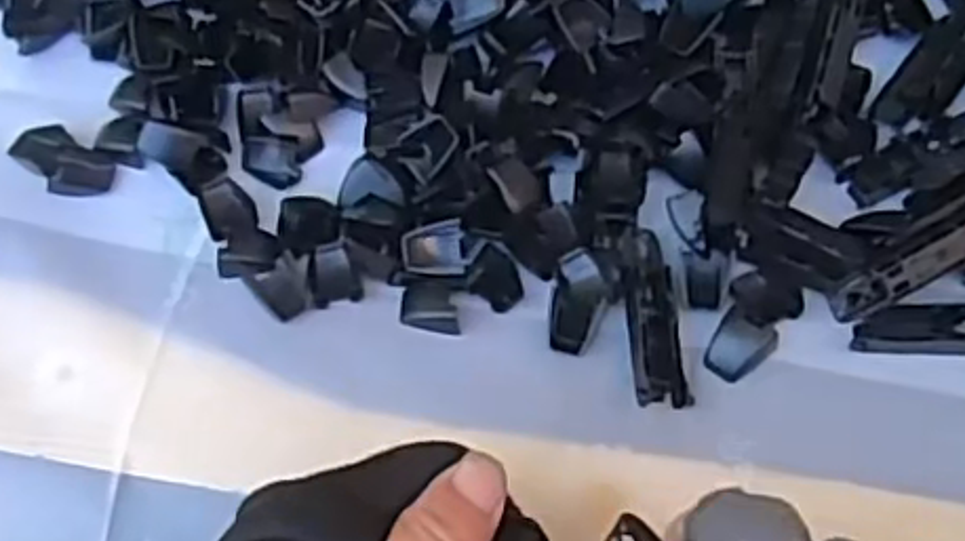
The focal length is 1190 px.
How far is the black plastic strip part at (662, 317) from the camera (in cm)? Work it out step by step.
Edges: (640, 227), (672, 407)
True size ≈ 6.3 cm
Size in pixels = √((672 - 640)² + (407 - 227)²) = 183 px
Distance from the camera = focal length · true size / size in pixels = 1190 · 6.3 / 183 = 41.0 cm
